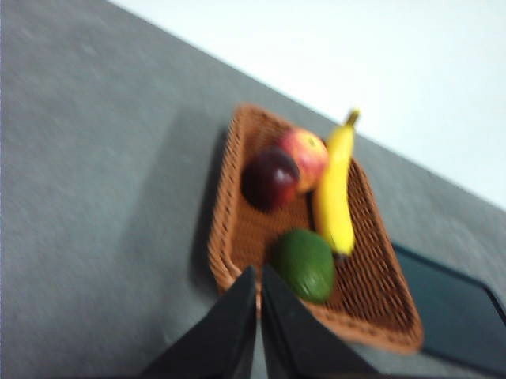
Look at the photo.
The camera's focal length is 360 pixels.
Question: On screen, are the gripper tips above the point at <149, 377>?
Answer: Yes.

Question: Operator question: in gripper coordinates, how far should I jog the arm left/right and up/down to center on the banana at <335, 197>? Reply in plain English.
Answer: The gripper should go 3.5 inches to the right and 3.2 inches down.

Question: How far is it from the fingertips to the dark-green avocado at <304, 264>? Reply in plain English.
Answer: It measures 6.9 inches.

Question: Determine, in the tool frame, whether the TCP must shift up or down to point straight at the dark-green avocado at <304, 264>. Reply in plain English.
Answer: Shift down.

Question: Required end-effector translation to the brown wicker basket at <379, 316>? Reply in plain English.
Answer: 4.2 inches to the right, 5.9 inches down and 6.4 inches forward.

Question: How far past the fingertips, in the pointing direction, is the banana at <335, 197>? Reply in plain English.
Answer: Still 11.1 inches.

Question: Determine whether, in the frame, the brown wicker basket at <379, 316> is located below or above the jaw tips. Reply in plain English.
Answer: In the frame, the brown wicker basket at <379, 316> is below the jaw tips.

